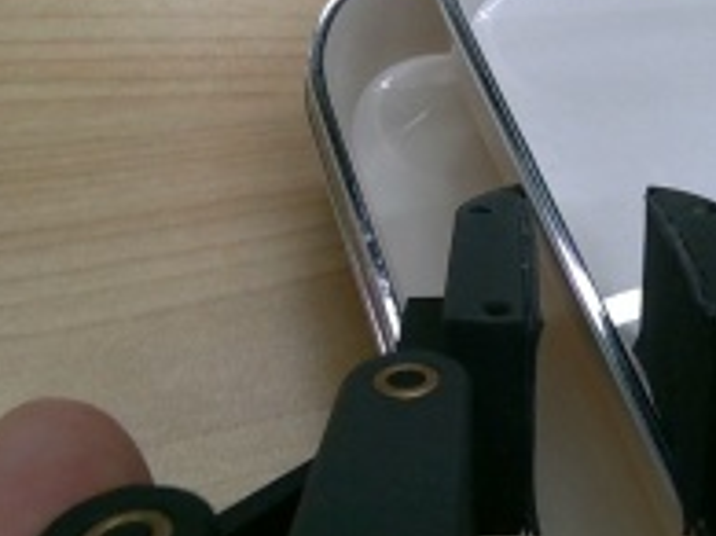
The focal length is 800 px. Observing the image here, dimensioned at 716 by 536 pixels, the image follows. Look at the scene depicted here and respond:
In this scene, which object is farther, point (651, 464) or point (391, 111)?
point (391, 111)

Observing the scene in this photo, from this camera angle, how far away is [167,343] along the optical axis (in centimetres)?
12.3

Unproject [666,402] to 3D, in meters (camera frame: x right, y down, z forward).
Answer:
(0.033, 0.015, 0.083)

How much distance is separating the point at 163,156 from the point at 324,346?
42mm

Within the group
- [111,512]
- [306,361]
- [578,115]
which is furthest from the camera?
[578,115]

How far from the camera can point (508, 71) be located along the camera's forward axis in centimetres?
15.7

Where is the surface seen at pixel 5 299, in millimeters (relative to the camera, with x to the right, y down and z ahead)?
(-48, 4, 123)

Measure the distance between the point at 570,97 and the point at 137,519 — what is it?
12.2cm

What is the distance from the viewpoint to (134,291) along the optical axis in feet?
0.414

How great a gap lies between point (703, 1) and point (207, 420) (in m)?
0.144

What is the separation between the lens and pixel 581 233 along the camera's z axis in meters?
0.134

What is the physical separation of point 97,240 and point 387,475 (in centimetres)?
8.3

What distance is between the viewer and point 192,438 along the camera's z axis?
11.7 cm

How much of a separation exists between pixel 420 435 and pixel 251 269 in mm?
72

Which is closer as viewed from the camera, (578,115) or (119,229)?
(119,229)

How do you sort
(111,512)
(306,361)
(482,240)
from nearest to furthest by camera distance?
(111,512), (482,240), (306,361)

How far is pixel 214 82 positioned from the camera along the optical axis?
14.7cm

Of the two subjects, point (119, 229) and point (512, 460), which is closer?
point (512, 460)

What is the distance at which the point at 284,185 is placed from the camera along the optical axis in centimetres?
13.9

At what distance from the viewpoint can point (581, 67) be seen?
16.0 cm

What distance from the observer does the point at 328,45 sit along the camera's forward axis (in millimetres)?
118

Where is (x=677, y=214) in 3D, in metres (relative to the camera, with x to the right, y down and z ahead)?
(0.037, -0.006, 0.087)
